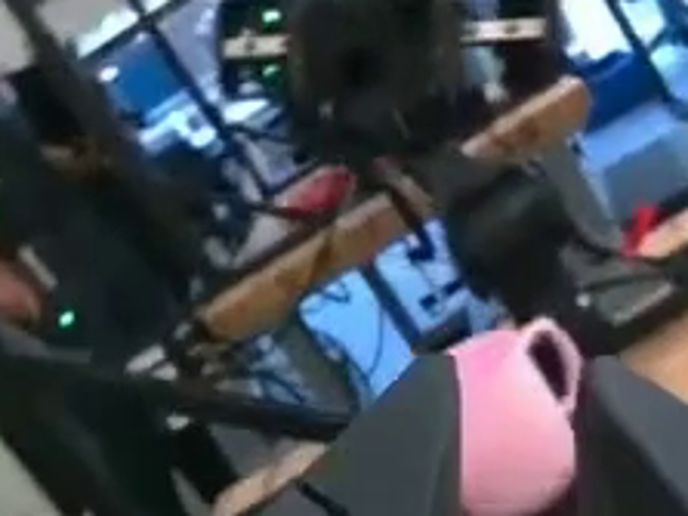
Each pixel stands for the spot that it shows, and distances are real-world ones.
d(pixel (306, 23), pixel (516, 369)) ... 0.245 meters
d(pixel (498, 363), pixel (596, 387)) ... 0.500 meters
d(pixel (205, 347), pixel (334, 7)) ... 1.542 meters
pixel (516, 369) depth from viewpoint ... 0.590 meters
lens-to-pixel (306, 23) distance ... 0.465 meters
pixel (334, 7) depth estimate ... 0.464 meters
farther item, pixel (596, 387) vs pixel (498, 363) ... pixel (498, 363)
